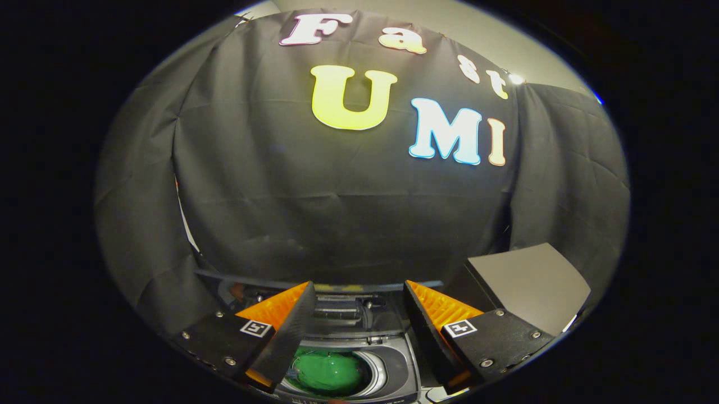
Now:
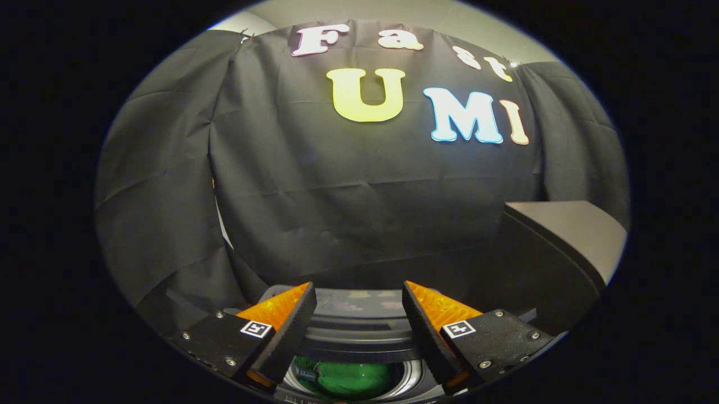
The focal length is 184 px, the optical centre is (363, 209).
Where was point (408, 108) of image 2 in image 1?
[391, 118]
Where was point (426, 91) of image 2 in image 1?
[414, 101]
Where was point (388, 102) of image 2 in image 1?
[371, 110]
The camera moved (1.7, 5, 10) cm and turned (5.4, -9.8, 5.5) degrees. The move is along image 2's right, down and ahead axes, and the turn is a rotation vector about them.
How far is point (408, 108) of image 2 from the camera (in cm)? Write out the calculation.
In image 1: (391, 118)
Lens distortion: too large to triangulate
Depth ≈ 54.1 cm
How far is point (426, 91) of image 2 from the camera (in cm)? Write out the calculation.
In image 1: (414, 101)
Lens distortion: too large to triangulate
Depth ≈ 52.1 cm
